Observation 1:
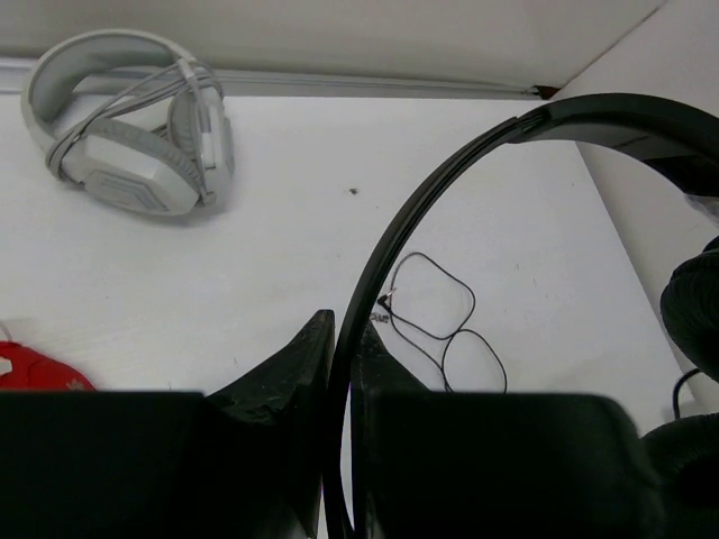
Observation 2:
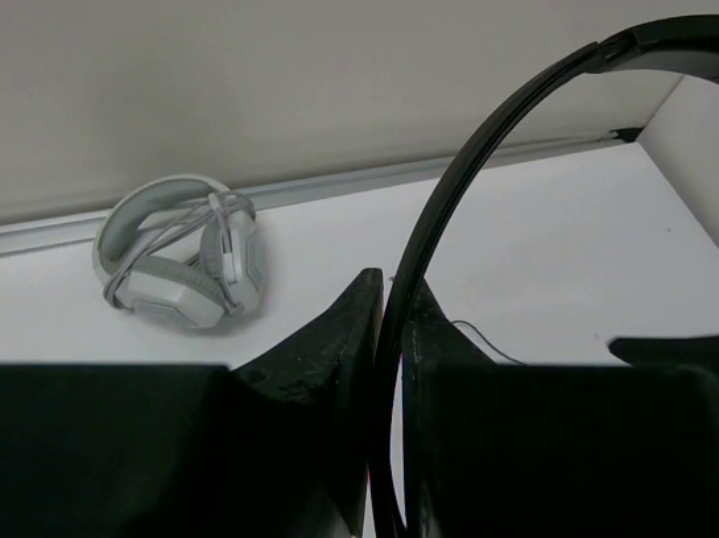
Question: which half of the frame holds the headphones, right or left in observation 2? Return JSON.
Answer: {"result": "left"}

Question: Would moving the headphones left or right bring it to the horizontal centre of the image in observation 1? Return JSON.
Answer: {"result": "right"}

